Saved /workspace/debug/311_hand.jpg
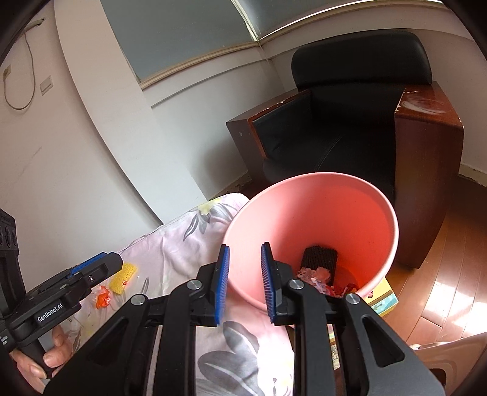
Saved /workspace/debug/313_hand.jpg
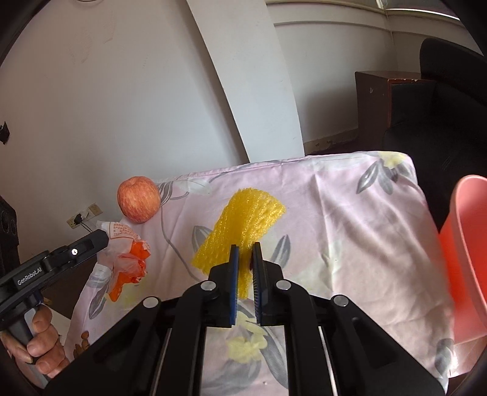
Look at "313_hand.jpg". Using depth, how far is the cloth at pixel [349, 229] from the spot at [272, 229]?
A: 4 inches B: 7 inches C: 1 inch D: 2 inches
A: 4 inches
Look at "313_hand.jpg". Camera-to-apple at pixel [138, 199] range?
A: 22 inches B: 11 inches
B: 11 inches
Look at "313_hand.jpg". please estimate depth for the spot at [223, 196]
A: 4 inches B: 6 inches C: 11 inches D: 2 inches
C: 11 inches
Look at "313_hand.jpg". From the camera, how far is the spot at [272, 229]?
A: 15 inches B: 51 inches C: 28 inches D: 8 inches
D: 8 inches
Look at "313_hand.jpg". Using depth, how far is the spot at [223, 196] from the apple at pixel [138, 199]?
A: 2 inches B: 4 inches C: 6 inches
C: 6 inches
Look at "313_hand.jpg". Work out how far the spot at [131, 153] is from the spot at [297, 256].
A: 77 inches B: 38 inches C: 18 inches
B: 38 inches
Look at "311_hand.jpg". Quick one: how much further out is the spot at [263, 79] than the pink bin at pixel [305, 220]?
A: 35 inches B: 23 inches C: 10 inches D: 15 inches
A: 35 inches
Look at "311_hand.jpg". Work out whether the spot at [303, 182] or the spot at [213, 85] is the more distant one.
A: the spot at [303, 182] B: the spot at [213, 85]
B: the spot at [213, 85]
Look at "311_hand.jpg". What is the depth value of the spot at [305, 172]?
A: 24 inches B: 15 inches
A: 24 inches
